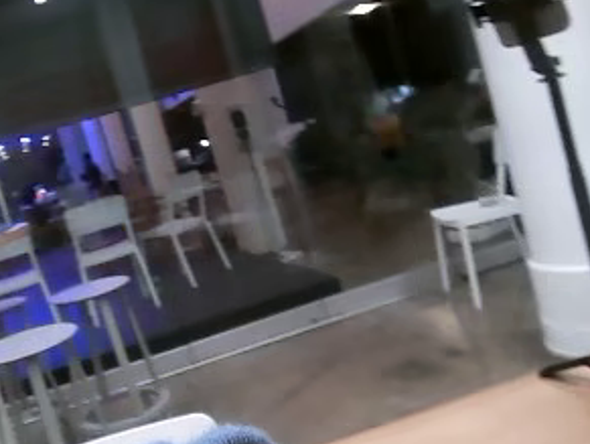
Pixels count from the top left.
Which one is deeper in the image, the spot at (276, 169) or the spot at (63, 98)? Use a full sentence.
Of the spot at (63, 98) and the spot at (276, 169), the more remote from the camera is the spot at (276, 169).

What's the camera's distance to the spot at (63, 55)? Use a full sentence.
The z-distance from the camera to the spot at (63, 55) is 10.7 feet.

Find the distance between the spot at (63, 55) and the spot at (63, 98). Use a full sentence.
Measured in 3D, the distance from the spot at (63, 55) to the spot at (63, 98) is 0.7 feet.

